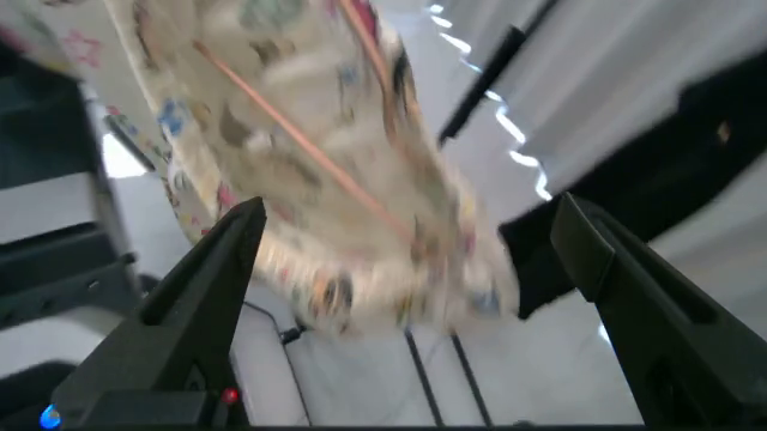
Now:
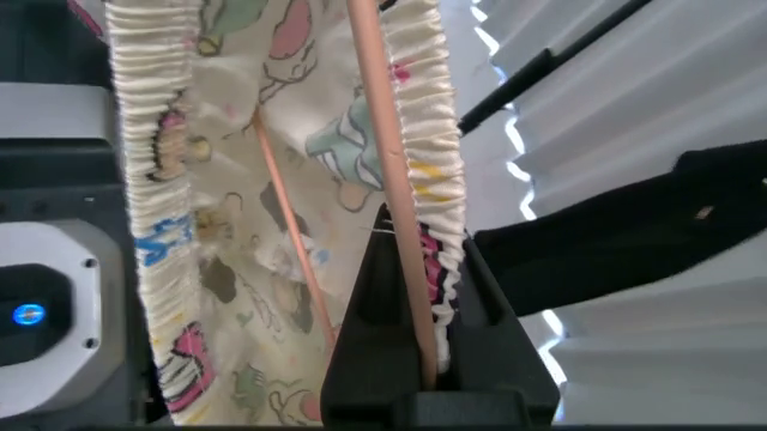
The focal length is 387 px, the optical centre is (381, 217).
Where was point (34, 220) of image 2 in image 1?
[43, 318]
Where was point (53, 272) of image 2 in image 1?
[69, 364]
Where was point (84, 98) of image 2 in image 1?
[73, 187]
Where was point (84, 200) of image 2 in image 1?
[89, 287]
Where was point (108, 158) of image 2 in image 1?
[103, 239]
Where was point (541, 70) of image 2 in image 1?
[510, 48]
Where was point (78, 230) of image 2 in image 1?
[88, 316]
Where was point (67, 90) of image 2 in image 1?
[52, 185]
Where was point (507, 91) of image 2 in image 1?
[483, 82]
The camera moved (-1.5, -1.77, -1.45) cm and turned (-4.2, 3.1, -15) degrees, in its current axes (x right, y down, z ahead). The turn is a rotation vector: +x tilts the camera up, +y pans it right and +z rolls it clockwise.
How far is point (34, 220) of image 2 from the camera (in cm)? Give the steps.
Same point in image 1: (43, 318)
Lens distortion: too large to triangulate
Depth ≈ 30.4 cm
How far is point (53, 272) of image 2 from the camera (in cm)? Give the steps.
Same point in image 1: (69, 364)
Lens distortion: small
With the camera's turn undone = (69, 364) rotated by (4.2, -3.1, 15) degrees = (14, 249)
Disparity in x = 14 - 53 = -39 px
Pixels from centre = 14 - 381 = -367 px
Depth = (focal length · move right - pixels from centre · move ahead) / disparity = (387 · (-1.5) - (-367) · (-1.45)) / (-39) = (-580.5 - 532.15) / (-39) = -1112.65 / (-39) = 28.5 cm
